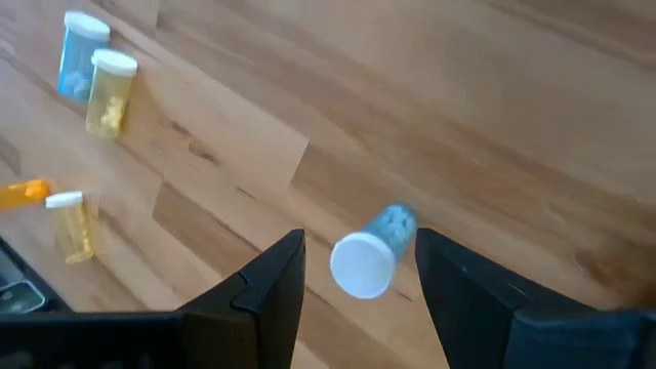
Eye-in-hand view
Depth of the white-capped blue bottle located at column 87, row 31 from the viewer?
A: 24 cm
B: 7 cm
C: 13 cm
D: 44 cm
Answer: A
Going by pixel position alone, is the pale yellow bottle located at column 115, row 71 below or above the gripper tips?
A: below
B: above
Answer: B
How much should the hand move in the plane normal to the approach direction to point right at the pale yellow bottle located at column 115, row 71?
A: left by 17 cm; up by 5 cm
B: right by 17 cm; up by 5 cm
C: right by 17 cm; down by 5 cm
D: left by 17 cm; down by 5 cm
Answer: A
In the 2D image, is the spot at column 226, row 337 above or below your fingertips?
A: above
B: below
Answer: B
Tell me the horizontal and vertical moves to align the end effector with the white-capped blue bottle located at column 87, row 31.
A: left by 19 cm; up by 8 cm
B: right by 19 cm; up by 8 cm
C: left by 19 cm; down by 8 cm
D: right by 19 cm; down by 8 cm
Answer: A
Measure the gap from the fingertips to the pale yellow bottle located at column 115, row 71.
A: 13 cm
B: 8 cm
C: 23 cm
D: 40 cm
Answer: C
